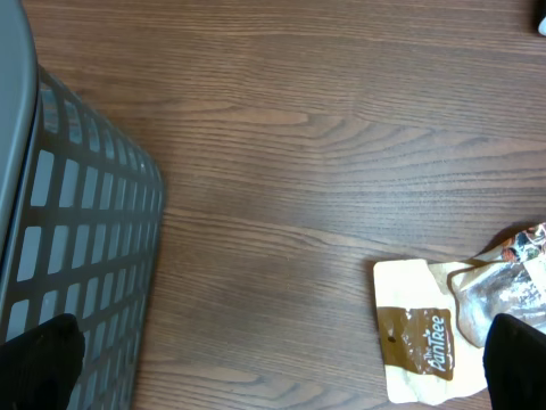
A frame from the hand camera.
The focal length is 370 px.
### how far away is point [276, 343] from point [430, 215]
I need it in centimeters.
21.0 centimetres

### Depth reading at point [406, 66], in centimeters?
39.7 centimetres

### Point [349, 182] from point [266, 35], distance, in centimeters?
18.8 centimetres

